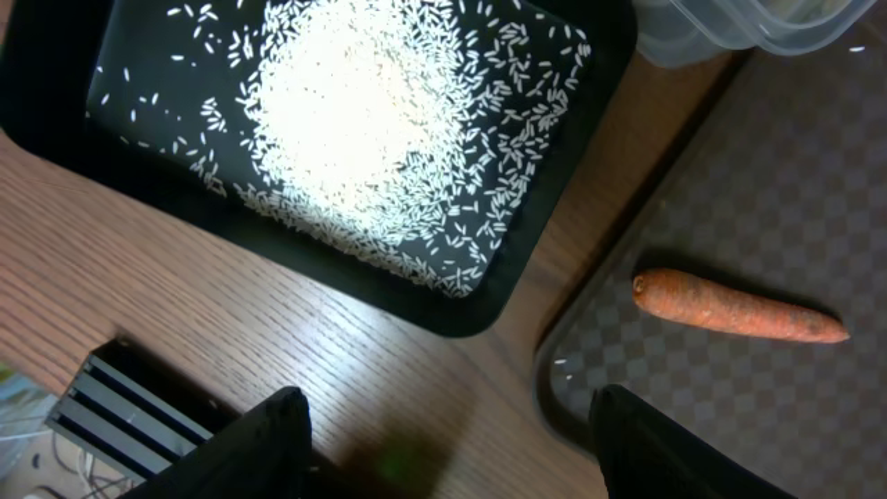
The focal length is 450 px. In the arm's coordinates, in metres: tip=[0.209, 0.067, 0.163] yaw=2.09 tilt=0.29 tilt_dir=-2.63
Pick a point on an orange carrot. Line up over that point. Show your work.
Orange carrot: at (679, 297)
Going straight down, the gripper lands at: (445, 259)
Offset right in the picture ≈ 0.126 m
Offset up in the picture ≈ -0.015 m
Picture right, in the arm's axes = (cos(yaw), sin(yaw)) = (cos(2.09), sin(2.09)) = (-0.496, 0.868)
Picture up, in the arm's axes = (-sin(yaw), cos(yaw)) = (-0.868, -0.496)
Move = offset right × picture right + offset up × picture up = 0.126 × (-0.496, 0.868) + (-0.015) × (-0.868, -0.496) = (-0.049, 0.117) m
New position = tip + move = (0.209, 0.067) + (-0.049, 0.117) = (0.160, 0.184) m
Distance to move = √((-0.049)² + 0.117²) = 0.127 m
Lined up already (within 0.02 m)? 0.127 ≥ 0.02, so no
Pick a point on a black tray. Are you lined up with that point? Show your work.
Black tray: at (53, 42)
Going straight down, the gripper lands at: (445, 259)
Offset right in the picture ≈ -0.199 m
Offset up in the picture ≈ 0.113 m
Picture right, in the arm's axes = (cos(yaw), sin(yaw)) = (cos(2.09), sin(2.09)) = (-0.496, 0.868)
Picture up, in the arm's axes = (-sin(yaw), cos(yaw)) = (-0.868, -0.496)
Move = offset right × picture right + offset up × picture up = -0.199 × (-0.496, 0.868) + 0.113 × (-0.868, -0.496) = (0.001, -0.229) m
New position = tip + move = (0.209, 0.067) + (0.001, -0.229) = (0.210, -0.162) m
Distance to move = √(0.001² + (-0.229)²) = 0.229 m
Lined up (within 0.02 m)? 0.229 ≥ 0.02, so no
